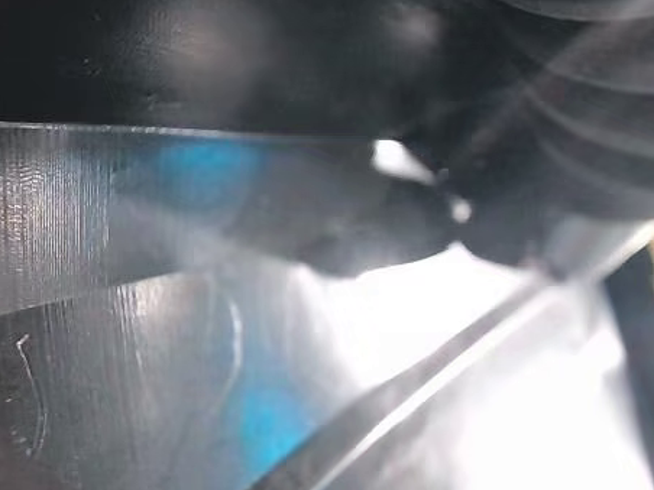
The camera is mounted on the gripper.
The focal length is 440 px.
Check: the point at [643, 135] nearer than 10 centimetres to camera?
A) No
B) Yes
B
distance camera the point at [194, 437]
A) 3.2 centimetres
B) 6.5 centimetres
B
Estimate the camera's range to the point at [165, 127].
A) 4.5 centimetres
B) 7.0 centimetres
B
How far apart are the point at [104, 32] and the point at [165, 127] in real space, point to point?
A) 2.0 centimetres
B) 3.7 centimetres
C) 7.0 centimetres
A
